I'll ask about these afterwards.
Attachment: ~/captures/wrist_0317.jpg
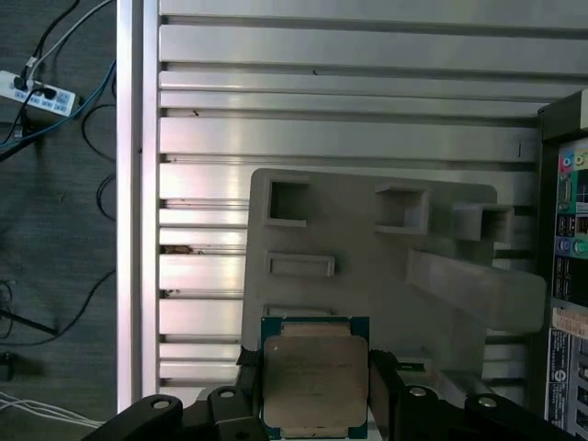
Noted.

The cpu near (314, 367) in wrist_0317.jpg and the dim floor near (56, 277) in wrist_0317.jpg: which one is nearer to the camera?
the cpu

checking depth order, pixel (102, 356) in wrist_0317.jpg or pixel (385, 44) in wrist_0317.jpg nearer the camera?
It's pixel (385, 44) in wrist_0317.jpg.

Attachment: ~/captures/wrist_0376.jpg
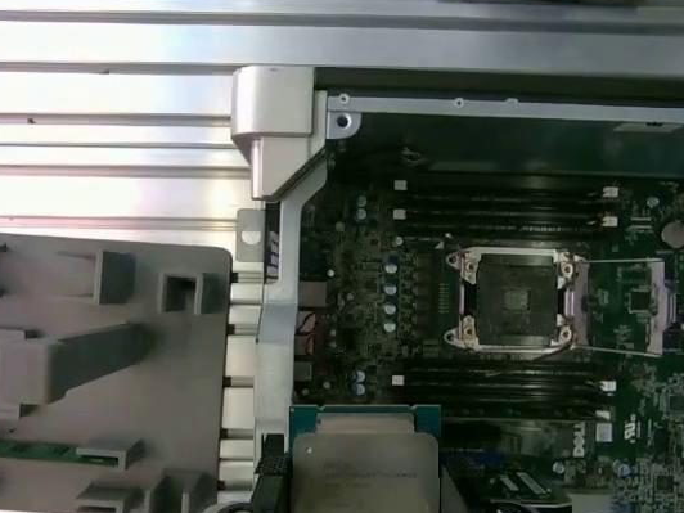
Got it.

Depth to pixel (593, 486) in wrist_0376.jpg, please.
That's 14.4 inches.

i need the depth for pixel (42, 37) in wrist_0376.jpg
Approximately 15.5 inches.

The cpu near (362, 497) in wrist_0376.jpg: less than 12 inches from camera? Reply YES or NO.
YES

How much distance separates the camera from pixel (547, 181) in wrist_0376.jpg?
Estimated at 14.8 inches.

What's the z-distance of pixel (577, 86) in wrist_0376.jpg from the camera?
It's about 8.9 inches away.

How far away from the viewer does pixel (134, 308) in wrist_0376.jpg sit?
That's 14.9 inches.

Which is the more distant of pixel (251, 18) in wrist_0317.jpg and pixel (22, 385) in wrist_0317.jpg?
Pixel (22, 385) in wrist_0317.jpg is the farther one.

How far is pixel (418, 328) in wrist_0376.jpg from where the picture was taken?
It's about 14.5 inches away.

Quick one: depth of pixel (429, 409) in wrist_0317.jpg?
Around 4.1 inches.

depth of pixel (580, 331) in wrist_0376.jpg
I'd say 14.1 inches.

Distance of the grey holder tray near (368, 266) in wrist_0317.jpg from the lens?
The camera is 12.5 inches from the grey holder tray near (368, 266) in wrist_0317.jpg.

